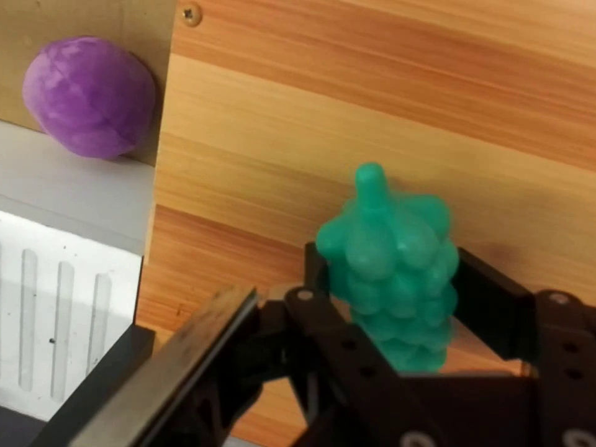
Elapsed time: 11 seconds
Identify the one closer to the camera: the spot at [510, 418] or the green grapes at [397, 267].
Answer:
The spot at [510, 418]
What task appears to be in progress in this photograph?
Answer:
A gripper appears to be grasping or handling a toy bunch of grapes.
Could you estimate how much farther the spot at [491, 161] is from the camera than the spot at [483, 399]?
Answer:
0.072 meters
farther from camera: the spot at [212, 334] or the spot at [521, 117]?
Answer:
The spot at [521, 117]
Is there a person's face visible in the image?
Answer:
No, there is not.
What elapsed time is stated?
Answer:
11 seconds
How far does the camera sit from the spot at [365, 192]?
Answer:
0.143 meters
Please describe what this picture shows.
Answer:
The picture shows a black gripper around a green toy bunch of grapes above a wooden surface, with a purple rounded object and a white slotted item to the left.
